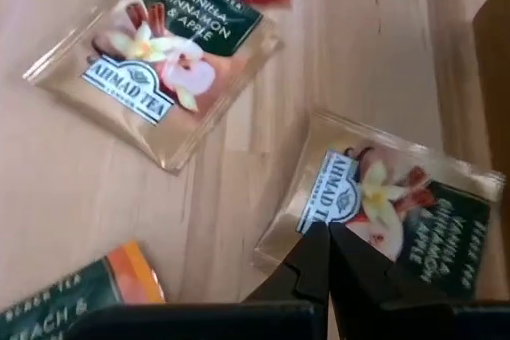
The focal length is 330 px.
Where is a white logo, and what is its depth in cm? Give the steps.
Location: (127, 79)
Endpoints: (97, 60), (169, 107)
Size in pixels = sqrt((169 - 97)^2 + (107 - 60)^2) = 86 px
Real size: about 3.2 cm
Depth = focal length * real size / size in pixels = 330 * 3.2 / 86 = 12.3 cm
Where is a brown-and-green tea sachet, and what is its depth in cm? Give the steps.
Location: (409, 197)
Endpoints: (289, 188), (481, 257)
Size in pixels = sqrt((481 - 289)^2 + (257 - 188)^2) = 204 px
Real size: about 7.5 cm
Depth = focal length * real size / size in pixels = 330 * 7.5 / 204 = 12.1 cm
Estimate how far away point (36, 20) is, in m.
0.133
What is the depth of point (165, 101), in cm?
12.3
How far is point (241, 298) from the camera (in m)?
0.110
